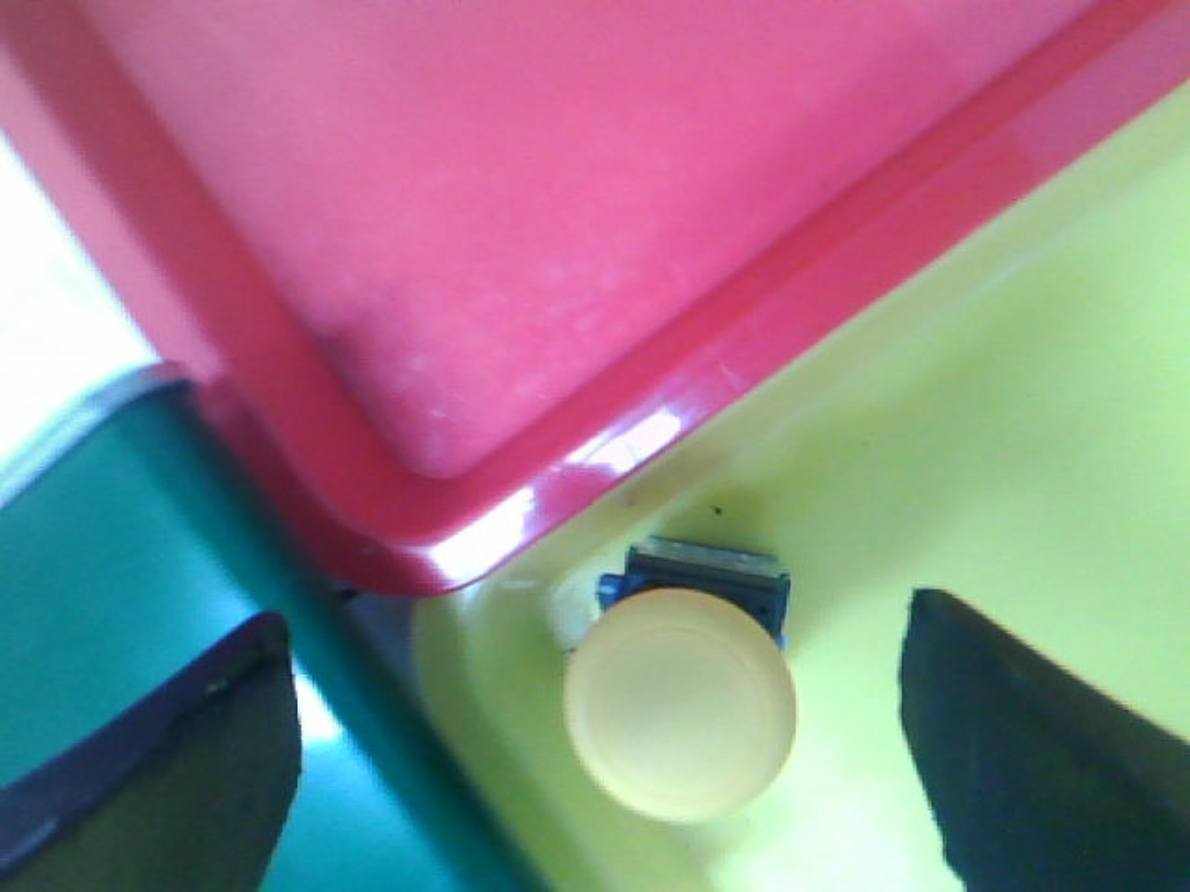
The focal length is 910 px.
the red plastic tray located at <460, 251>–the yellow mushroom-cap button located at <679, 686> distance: 5 inches
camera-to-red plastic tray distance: 9 inches
